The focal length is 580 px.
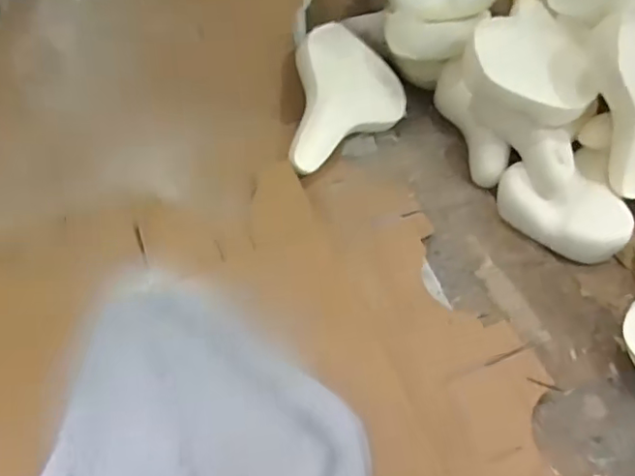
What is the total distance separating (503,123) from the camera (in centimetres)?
88.7

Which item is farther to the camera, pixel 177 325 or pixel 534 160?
pixel 534 160

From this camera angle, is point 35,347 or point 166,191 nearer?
point 35,347

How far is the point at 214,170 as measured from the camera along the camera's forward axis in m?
0.910

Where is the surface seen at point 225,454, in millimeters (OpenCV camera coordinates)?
(-98, 230, 621)

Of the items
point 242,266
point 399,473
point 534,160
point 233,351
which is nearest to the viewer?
point 399,473

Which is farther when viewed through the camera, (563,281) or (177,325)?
(563,281)

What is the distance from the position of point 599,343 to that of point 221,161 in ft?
1.974

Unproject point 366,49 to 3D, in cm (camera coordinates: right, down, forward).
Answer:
(7.8, -30.0, 93.2)

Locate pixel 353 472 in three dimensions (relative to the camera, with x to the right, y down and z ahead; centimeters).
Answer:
(3.7, 24.2, 60.2)

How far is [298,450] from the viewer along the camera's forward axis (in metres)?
0.615

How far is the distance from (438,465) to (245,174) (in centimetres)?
49.1

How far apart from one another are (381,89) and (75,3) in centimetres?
45.6

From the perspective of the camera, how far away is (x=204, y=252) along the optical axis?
31.72 inches

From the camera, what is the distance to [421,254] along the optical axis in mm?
824

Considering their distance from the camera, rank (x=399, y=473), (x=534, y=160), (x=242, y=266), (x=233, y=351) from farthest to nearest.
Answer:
(x=534, y=160) > (x=242, y=266) > (x=233, y=351) > (x=399, y=473)

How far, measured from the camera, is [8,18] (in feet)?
2.479

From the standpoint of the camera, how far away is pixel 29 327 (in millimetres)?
744

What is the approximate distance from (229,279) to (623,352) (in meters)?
0.516

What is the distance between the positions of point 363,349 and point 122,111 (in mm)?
495

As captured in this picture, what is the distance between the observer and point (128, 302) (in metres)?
0.742

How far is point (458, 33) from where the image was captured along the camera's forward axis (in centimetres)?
86.7

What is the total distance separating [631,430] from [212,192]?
62.9 centimetres
